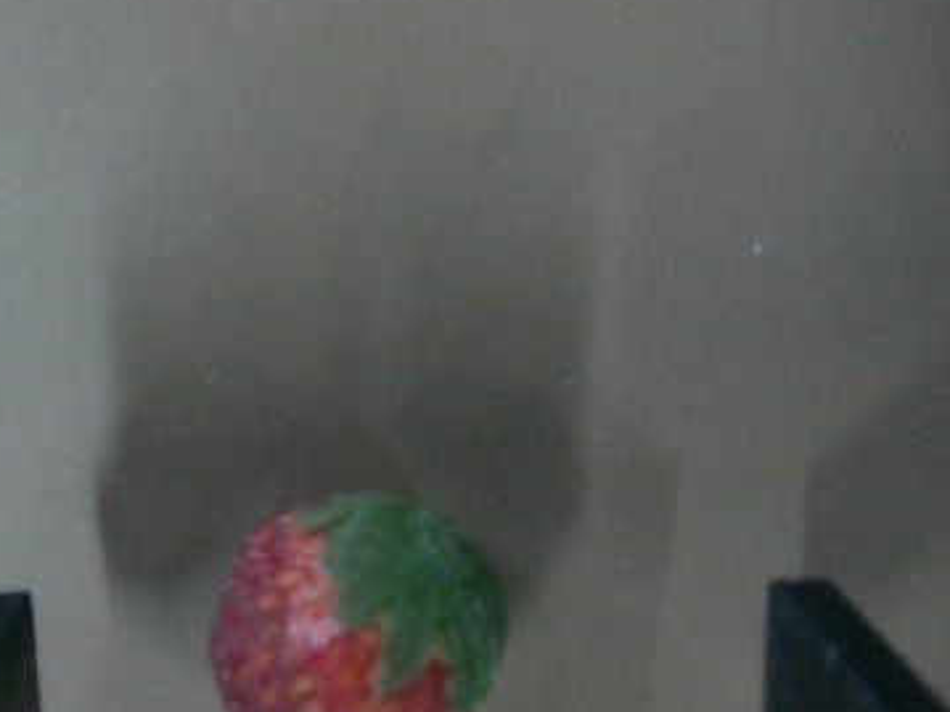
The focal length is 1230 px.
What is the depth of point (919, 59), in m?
0.139
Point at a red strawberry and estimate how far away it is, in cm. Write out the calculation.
Pixel: (363, 615)
Edge pixels: (222, 594), (489, 690)
Apparent span = sqrt((489 - 222)**2 + (690 - 594)**2) = 284 px
Actual span ~ 3.1 cm
Depth = focal length * actual span / apparent span = 1230 * 3.1 / 284 = 13.4 cm
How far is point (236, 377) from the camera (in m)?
0.151
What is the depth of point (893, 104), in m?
0.140
